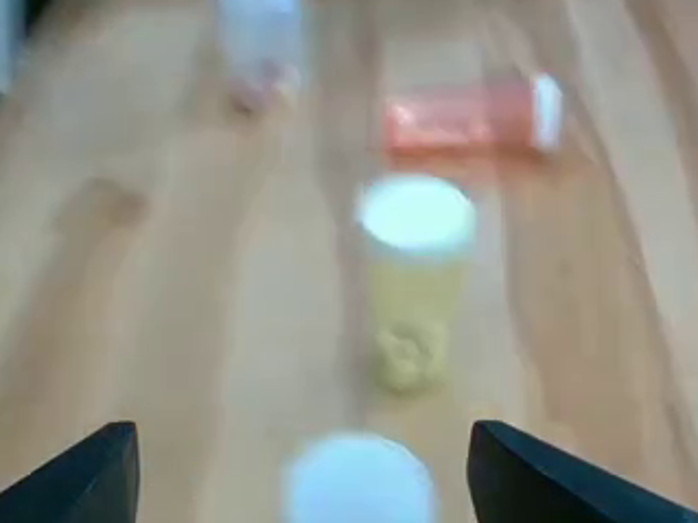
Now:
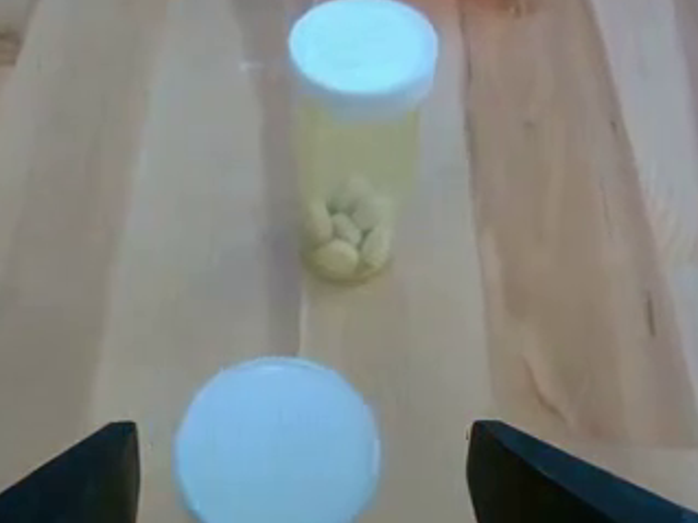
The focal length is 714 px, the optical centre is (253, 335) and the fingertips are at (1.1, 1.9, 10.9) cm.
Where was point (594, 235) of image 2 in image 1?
[619, 355]
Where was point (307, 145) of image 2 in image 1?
[375, 284]
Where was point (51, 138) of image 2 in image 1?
[169, 283]
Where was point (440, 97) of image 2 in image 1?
[484, 246]
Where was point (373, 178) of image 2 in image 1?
[429, 310]
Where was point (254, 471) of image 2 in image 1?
[343, 515]
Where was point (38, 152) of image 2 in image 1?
[159, 293]
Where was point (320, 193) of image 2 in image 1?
[387, 322]
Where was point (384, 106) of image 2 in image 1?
[434, 256]
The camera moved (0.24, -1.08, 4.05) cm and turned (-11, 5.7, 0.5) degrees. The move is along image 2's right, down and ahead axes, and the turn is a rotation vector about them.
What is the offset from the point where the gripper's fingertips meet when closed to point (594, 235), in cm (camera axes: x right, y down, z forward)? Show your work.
Match in image 1: (619, 355)
Lens distortion: small
Corrected for the turn = (619, 355) rotated by (11, -5.7, -0.5) degrees = (537, 216)
Disparity in x = 537 − 594 = -57 px
Pixels from centre = 537 − 253 = 284 px
Depth = (focal length × move right − pixels from centre × move ahead) ÷ disparity = (714 × 0.24 − 284 × 4.05) ÷ (-57) = (171.36 − 1150.2) ÷ (-57) = -978.84 ÷ (-57) = 17.2 cm
Right of the camera = (x − centre x) × depth ÷ focal length = (594 − 253) × 17.2 ÷ 714 = 8.2 cm
Down from the camera = (y − centre y) × depth ÷ focal length = (235 − 335) × 17.2 ÷ 714 = -2.4 cm
From the fingertips = (right, down, depth) − fingertips = (8.2, -2.4, 17.2) − (1.1, 1.9, 10.9) = (7.1, -4.3, 6.3) cm
Would the fingertips close on that exact spot? no
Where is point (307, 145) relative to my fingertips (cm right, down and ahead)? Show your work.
Match in image 1: (375, 284)
Lens distortion: small
Corrected for the turn = (375, 284) rotated by (11, -5.7, -0.5) degrees = (304, 143)
Disparity in x = 304 − 307 = -3 px, too small to triangulate
Estimated depth ≈ 14.5 cm
Right of the camera = (x − centre x) × depth ÷ focal length = (307 − 253) × 14.5 ÷ 714 = 1.1 cm
Down from the camera = (y − centre y) × depth ÷ focal length = (145 − 335) × 14.5 ÷ 714 = -3.9 cm
From the fingertips = (right, down, depth) − fingertips = (1.1, -3.9, 14.5) − (1.1, 1.9, 10.9) = (0.0, -5.8, 3.6) cm
Would the fingertips close on that exact spot? no
